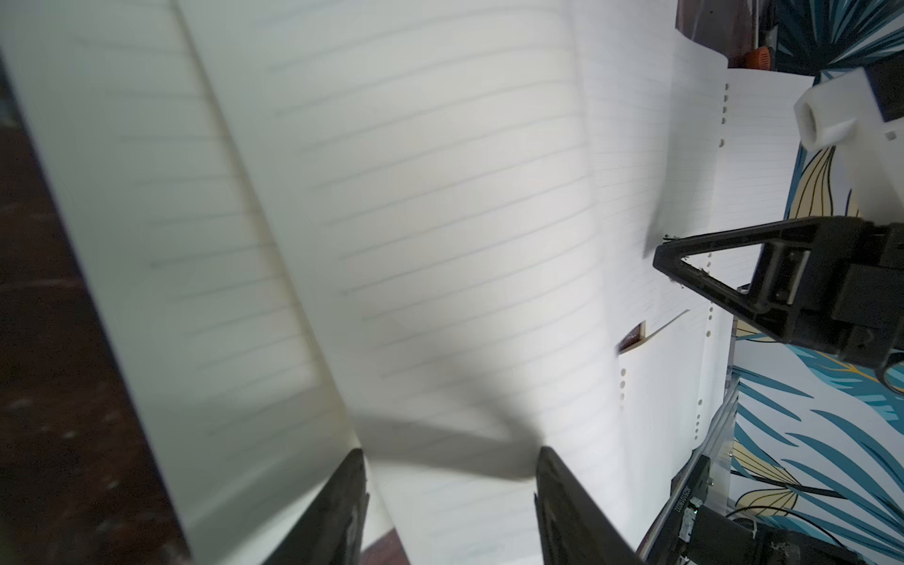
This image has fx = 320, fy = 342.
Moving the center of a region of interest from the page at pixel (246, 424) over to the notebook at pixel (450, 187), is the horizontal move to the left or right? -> right
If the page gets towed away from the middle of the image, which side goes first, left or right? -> left
